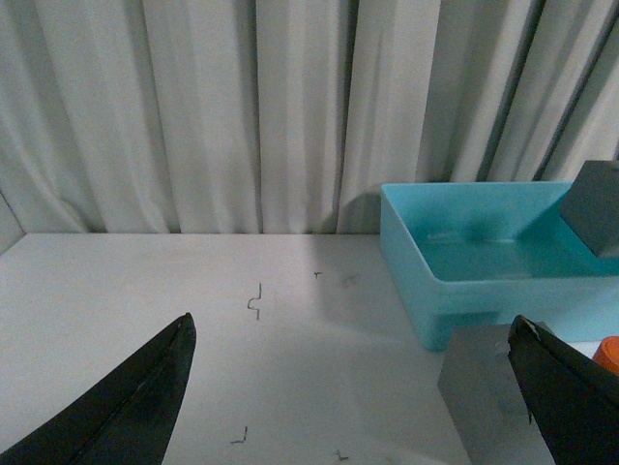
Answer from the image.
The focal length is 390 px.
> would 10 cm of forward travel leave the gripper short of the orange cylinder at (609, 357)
Yep.
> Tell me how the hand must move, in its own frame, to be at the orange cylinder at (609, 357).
Right: 24.6 cm, down: 18.1 cm, forward: 15.3 cm.
